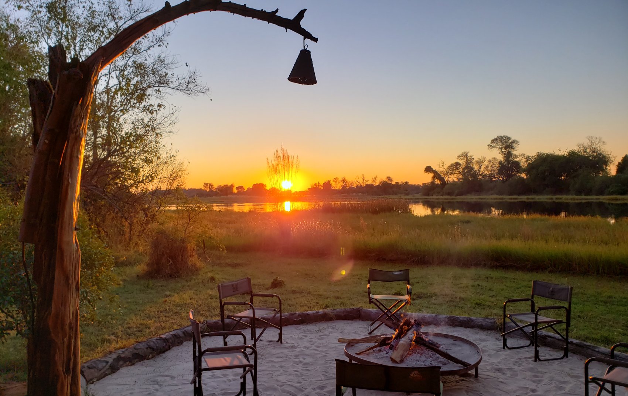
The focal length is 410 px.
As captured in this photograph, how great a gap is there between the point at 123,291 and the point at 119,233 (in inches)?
82.5

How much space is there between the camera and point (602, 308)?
587cm

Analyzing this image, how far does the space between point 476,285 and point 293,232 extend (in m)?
6.44

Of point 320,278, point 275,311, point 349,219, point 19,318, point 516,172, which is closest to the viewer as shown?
point 19,318

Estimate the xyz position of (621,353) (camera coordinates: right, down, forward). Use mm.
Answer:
(2842, 1442, 3781)

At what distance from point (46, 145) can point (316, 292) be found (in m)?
5.50

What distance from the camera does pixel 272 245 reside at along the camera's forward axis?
41.3 ft

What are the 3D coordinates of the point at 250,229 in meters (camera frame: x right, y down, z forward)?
(-2.32, 1.17, 14.96)

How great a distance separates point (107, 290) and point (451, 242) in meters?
8.52

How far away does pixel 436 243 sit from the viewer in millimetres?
10492

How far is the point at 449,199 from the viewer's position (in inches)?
2247

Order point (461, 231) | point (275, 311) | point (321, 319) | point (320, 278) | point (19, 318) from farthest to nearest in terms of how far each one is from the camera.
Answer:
1. point (461, 231)
2. point (320, 278)
3. point (321, 319)
4. point (275, 311)
5. point (19, 318)

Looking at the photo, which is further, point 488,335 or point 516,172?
point 516,172

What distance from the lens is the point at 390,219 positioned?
784 inches

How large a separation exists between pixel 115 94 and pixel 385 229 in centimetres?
918

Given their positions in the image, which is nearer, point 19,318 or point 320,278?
point 19,318

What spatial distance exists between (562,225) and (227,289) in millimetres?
16525

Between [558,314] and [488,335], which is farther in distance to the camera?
[558,314]

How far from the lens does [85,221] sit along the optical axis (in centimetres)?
414

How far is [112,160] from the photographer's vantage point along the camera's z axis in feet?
28.5

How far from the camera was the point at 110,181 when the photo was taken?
870 centimetres

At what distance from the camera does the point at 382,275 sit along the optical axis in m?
4.91

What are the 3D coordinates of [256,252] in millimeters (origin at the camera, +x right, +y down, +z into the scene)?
(-1751, 1650, 12477)
